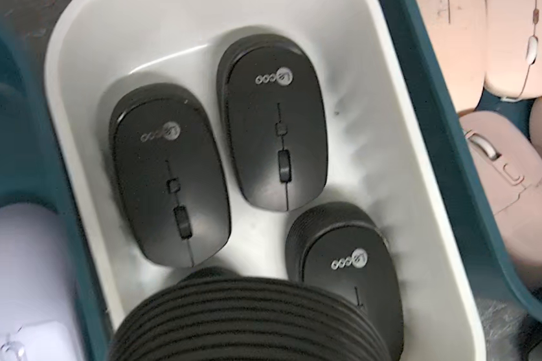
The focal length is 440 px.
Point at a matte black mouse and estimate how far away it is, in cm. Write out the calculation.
Pixel: (340, 259)
Endpoints: (296, 219), (402, 308)
Apparent size = sqrt((402 - 296)^2 + (308 - 219)^2) = 138 px
Physical size ≈ 7.4 cm
Distance = focal length * physical size / apparent size = 440 * 7.4 / 138 = 23.6 cm
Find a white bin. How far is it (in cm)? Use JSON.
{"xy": [154, 21], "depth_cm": 22.8}
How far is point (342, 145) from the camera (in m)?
0.262
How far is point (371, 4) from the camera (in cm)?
20.9
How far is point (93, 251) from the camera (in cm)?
18.8
